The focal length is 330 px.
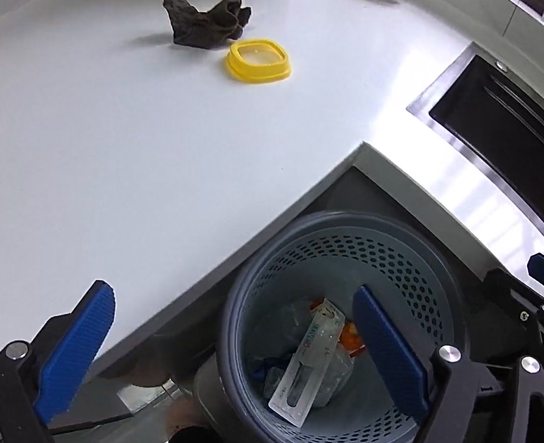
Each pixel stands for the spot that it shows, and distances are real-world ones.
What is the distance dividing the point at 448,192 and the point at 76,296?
0.339 m

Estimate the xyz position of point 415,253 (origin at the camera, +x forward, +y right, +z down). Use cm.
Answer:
(34.7, 16.6, 3.8)

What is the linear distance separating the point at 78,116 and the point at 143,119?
73 millimetres

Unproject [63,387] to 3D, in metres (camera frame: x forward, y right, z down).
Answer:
(0.065, -0.054, 0.046)

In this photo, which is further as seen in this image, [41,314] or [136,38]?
[136,38]

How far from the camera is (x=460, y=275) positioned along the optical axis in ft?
1.064

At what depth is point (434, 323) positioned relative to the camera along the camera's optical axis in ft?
1.128

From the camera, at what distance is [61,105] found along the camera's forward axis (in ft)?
0.912

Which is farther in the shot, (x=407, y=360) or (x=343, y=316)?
(x=343, y=316)

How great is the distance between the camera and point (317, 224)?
12.92 inches

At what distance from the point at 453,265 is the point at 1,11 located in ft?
2.611

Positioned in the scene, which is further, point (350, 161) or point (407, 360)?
point (350, 161)

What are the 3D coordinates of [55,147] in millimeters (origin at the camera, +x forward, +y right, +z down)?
(250, -205, -68)

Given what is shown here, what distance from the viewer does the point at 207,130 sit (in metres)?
0.284

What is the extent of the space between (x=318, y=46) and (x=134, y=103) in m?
0.259

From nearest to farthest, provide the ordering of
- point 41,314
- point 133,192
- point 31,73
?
point 41,314
point 133,192
point 31,73

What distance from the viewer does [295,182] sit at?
0.880 feet

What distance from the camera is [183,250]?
8.81 inches

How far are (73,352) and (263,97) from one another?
299mm

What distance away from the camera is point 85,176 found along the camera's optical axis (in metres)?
0.241

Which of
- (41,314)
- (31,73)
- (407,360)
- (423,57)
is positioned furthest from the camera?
(423,57)

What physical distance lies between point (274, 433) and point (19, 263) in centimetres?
24.9

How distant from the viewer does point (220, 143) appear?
0.278 m
